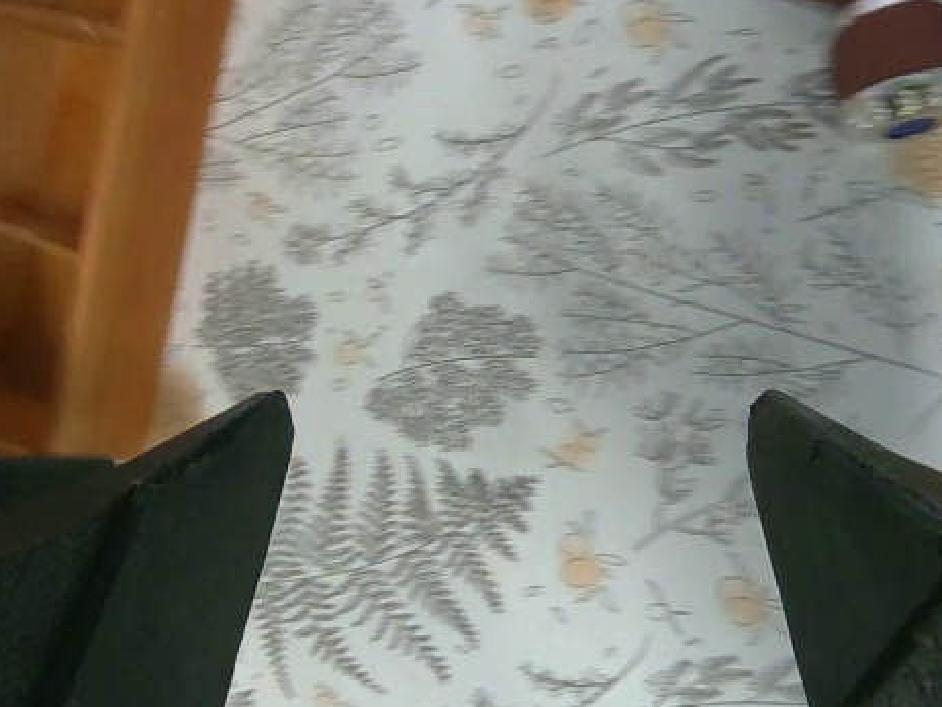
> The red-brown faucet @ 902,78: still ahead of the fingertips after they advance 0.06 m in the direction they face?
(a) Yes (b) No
a
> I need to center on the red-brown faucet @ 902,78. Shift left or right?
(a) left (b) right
b
